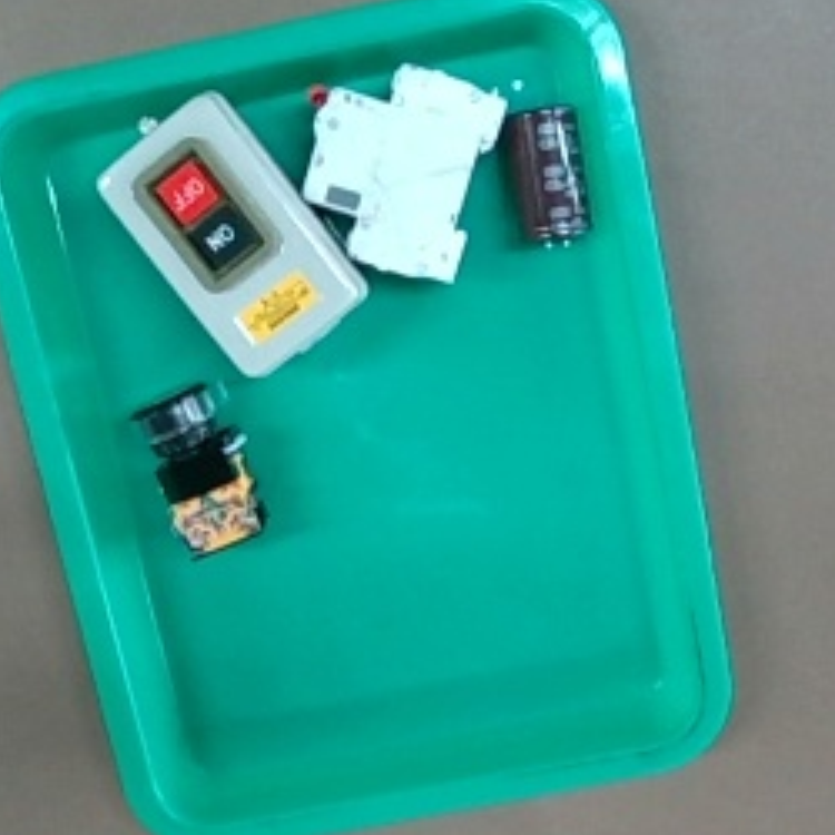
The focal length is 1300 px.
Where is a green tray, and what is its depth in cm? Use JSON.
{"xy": [472, 609], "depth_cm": 56.7}
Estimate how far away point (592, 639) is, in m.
0.57
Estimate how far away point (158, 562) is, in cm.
56.1
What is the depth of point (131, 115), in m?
0.52
